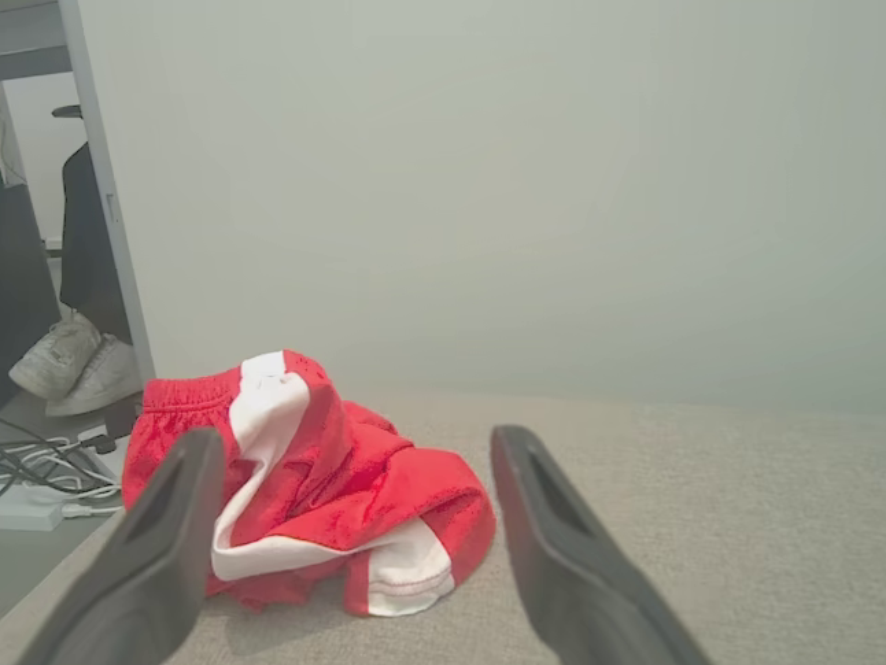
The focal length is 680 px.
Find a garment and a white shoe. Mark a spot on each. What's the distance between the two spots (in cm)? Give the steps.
Garment: pixel (353, 502), depth: about 30.1 cm
White shoe: pixel (48, 369), depth: about 132.5 cm
Gap across the image: about 61.9 cm
Depth gap = 132.5 - 30.1 = 102.4 cm
Straight-line distance = sqrt(gap across the image^2 + depth gap^2) = sqrt(61.9^2 + 102.4^2) = 119.7 cm
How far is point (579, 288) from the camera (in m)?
0.754
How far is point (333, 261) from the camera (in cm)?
81.9
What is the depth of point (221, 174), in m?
0.814
